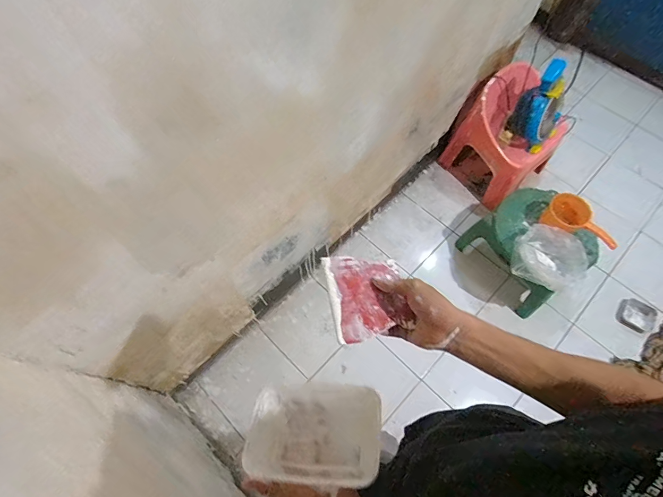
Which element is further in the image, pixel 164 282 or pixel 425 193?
pixel 425 193

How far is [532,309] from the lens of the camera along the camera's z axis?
142.1 centimetres

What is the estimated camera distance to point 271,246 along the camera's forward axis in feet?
3.65

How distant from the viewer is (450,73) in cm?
130.6

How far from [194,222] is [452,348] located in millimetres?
577

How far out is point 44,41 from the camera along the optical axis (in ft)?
1.32

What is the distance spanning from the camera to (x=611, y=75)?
1808mm

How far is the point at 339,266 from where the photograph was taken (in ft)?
1.68

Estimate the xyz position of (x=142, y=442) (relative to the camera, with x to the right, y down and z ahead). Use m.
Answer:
(-0.419, 0.430, 0.834)

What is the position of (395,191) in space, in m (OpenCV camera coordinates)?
(0.286, -0.255, 1.682)

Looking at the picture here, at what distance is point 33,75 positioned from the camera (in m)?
0.41

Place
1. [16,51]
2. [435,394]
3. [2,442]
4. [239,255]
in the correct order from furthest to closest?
[435,394] → [239,255] → [2,442] → [16,51]

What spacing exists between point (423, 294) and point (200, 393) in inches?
44.28

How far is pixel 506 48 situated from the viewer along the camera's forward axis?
1419 mm

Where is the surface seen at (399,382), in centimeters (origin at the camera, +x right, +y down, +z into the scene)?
(24.0, 47.4, 133.7)

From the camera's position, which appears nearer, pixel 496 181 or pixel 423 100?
pixel 423 100

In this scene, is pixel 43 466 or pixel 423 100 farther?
pixel 423 100

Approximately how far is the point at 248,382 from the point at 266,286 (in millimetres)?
384

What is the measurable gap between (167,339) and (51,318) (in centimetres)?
40.0

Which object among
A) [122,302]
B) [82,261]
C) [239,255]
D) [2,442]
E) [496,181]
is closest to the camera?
[2,442]

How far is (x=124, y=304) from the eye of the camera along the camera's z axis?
794mm

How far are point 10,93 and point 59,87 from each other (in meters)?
0.05

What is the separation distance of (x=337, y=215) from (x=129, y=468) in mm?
916
